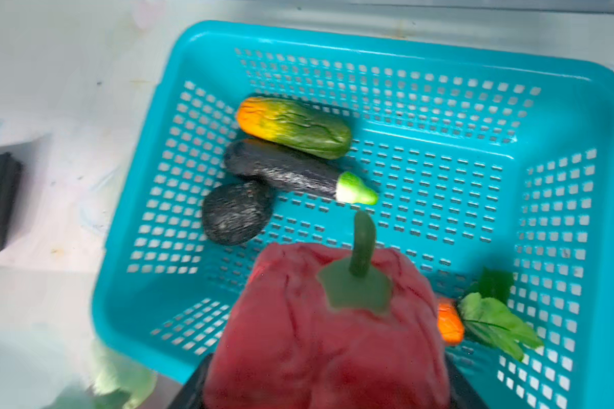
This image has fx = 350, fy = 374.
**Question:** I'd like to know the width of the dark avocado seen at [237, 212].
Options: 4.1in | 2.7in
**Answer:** 2.7in

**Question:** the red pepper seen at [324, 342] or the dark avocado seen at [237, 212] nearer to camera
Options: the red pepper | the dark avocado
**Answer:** the red pepper

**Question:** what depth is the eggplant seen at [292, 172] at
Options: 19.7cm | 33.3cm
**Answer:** 33.3cm

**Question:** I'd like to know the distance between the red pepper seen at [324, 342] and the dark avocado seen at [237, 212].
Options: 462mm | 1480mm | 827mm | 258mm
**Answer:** 258mm

